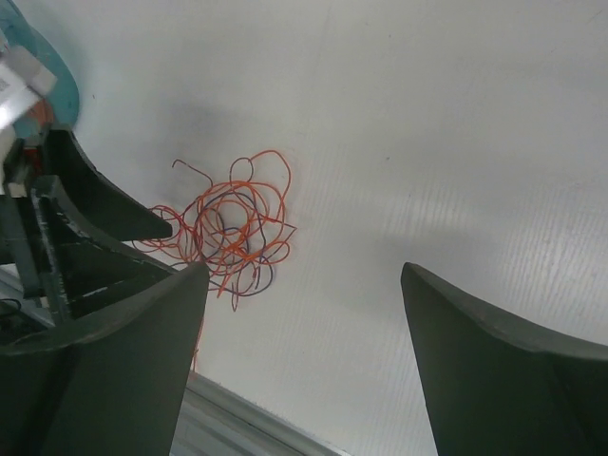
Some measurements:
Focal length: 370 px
From the point at [340, 427], how far is the point at [254, 410], in centimeters? A rough figure will do. 9
From where this photo was taken, how far away is the point at [539, 61], in centimeters? A rough figure will do. 26
Which is the far one, the point at [440, 62] or the point at [254, 410]? point at [254, 410]
is the point at [546, 382] behind the point at [176, 149] depth-wise
True or false? false
What depth would a depth sensor at the camera report for the point at [340, 427], in centimeters? A rough figure will do. 33
